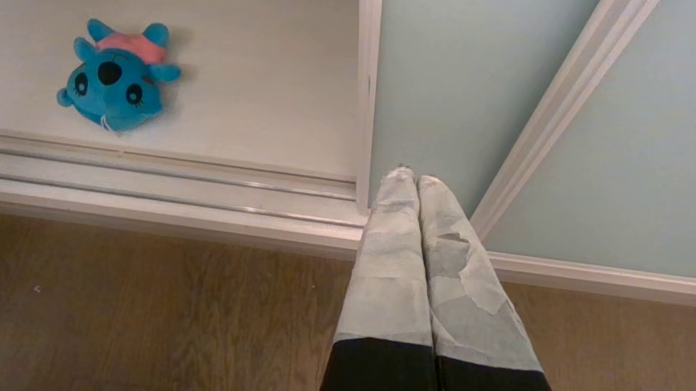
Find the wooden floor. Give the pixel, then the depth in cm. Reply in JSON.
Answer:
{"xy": [125, 347], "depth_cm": 64.6}

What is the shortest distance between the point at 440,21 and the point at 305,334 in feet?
1.548

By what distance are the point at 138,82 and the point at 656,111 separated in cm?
62.5

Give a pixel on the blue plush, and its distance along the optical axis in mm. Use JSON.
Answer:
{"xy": [114, 78], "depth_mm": 653}

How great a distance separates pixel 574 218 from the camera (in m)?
0.499

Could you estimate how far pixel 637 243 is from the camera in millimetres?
529

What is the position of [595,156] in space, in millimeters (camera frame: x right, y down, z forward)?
(216, -34, 394)

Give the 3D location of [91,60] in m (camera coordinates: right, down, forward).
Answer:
(-0.349, -0.184, 0.653)

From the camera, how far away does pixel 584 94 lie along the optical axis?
0.325m

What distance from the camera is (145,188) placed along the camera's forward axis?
0.675 meters

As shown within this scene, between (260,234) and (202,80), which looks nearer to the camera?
(260,234)

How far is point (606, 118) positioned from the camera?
1.147 ft

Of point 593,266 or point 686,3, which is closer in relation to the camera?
point 686,3

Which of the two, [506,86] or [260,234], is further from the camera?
[260,234]

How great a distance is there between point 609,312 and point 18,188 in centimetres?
88.3

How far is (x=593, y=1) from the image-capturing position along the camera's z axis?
299 millimetres

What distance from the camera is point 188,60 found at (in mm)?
756

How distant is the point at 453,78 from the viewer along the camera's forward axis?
1.272ft

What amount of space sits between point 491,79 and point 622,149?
12.8 centimetres
